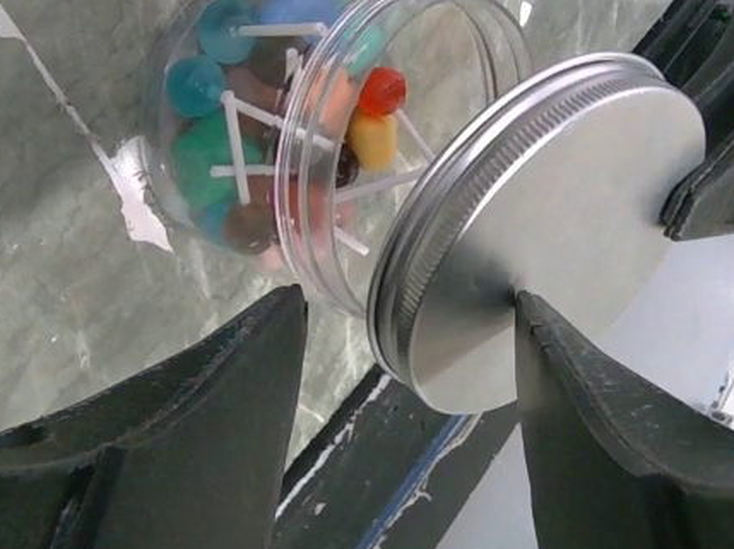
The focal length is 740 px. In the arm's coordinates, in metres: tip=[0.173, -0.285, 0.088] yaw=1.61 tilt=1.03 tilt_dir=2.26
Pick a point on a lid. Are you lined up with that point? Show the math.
Lid: at (532, 204)
Where the gripper would land if lowered vertically: (407, 308)
Offset right in the picture ≈ 0.006 m
Offset up in the picture ≈ 0.026 m
Picture right, in the arm's axes = (cos(yaw), sin(yaw)) = (cos(1.61), sin(1.61)) = (-0.039, 0.999)
Picture up, in the arm's axes = (-sin(yaw), cos(yaw)) = (-0.999, -0.039)
Move = offset right × picture right + offset up × picture up = 0.006 × (-0.039, 0.999) + 0.026 × (-0.999, -0.039) = (-0.026, 0.005) m
Target = tip + move = (0.173, -0.285) + (-0.026, 0.005) = (0.147, -0.280) m
Length of the move = √((-0.026)² + 0.005²) = 0.026 m
Lined up (within 0.02 m)? 0.026 ≥ 0.02, so no
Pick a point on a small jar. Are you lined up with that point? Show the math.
Small jar: at (320, 70)
Where the gripper would land if lowered vertically: (407, 308)
Offset right in the picture ≈ 0.000 m
Offset up in the picture ≈ 0.045 m
Picture right, in the arm's axes = (cos(yaw), sin(yaw)) = (cos(1.61), sin(1.61)) = (-0.039, 0.999)
Picture up, in the arm's axes = (-sin(yaw), cos(yaw)) = (-0.999, -0.039)
Move = offset right × picture right + offset up × picture up = 0.000 × (-0.039, 0.999) + 0.045 × (-0.999, -0.039) = (-0.045, -0.002) m
Target = tip + move = (0.173, -0.285) + (-0.045, -0.002) = (0.128, -0.287) m
Length of the move = √((-0.045)² + (-0.002)²) = 0.045 m
Lined up (within 0.02 m)? 0.045 ≥ 0.02, so no
